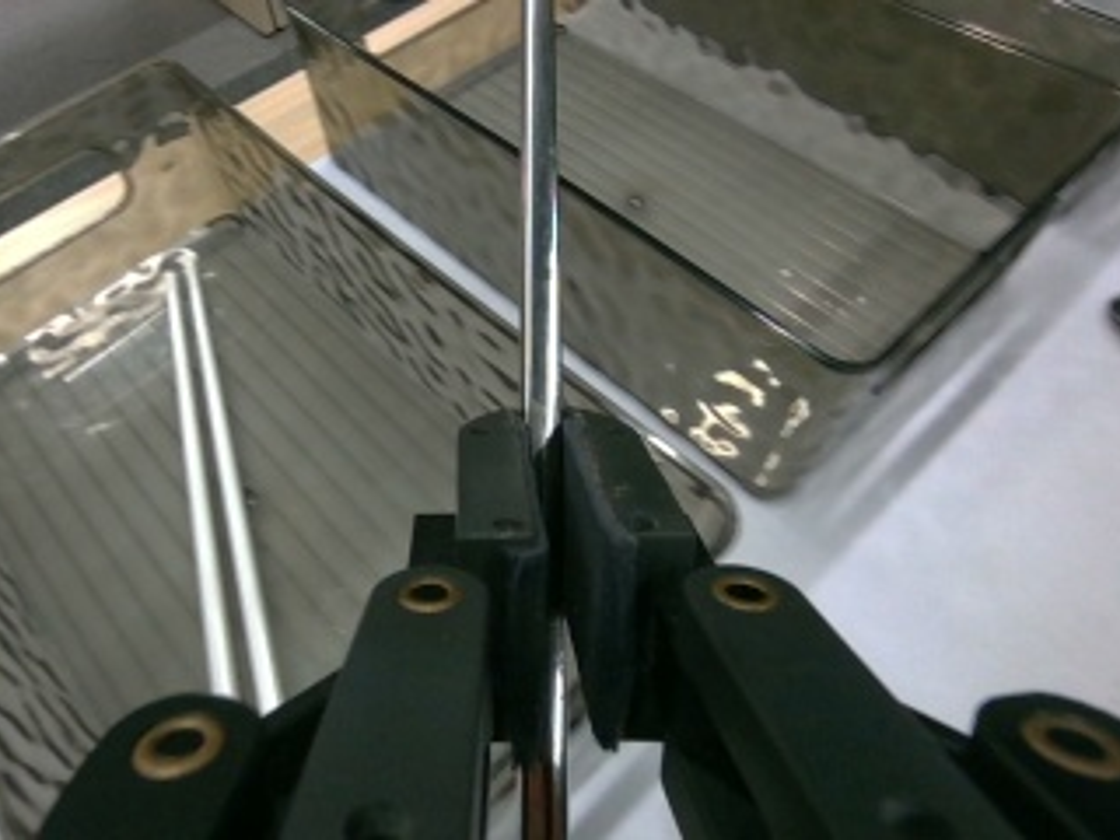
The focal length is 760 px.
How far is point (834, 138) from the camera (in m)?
0.317
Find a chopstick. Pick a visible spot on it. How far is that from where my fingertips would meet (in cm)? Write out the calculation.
Where the fingertips would meet: pixel (543, 471), depth ≈ 11.4 cm
Chopstick: pixel (225, 572), depth ≈ 24.7 cm
Forward = object depth − fingertip depth = 24.7 − 11.4 = 13.3 cm
Right of the fingertips ≈ -9.2 cm
Down from the fingertips ≈ 4.2 cm
Straight-line distance = √(forward² + right² + down²) = √(13.3² + (-9.2)² + 4.2²) = 16.7 cm
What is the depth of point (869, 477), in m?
0.252
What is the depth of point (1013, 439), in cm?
25.6
